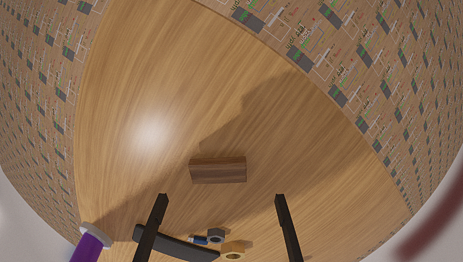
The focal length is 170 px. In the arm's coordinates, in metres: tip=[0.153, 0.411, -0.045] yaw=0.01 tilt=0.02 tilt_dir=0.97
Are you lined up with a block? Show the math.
Block: at (218, 170)
Going straight down, the gripper lands at: (221, 174)
Offset right in the picture ≈ -0.003 m
Offset up in the picture ≈ 0.004 m
Picture right, in the arm's axes = (cos(yaw), sin(yaw)) = (cos(0.01), sin(0.01)) = (1.000, 0.010)
Picture up, in the arm's axes = (-sin(yaw), cos(yaw)) = (-0.010, 1.000)
Move = offset right · picture right + offset up · picture up = -0.003 · (1.000, 0.010) + 0.004 · (-0.010, 1.000) = (-0.003, 0.004) m
New position = tip + move = (0.153, 0.411) + (-0.003, 0.004) = (0.150, 0.415) m
Length of the move = √((-0.003)² + 0.004²) = 0.005 m
Lined up (within 0.02 m)? 0.005 < 0.02, so yes
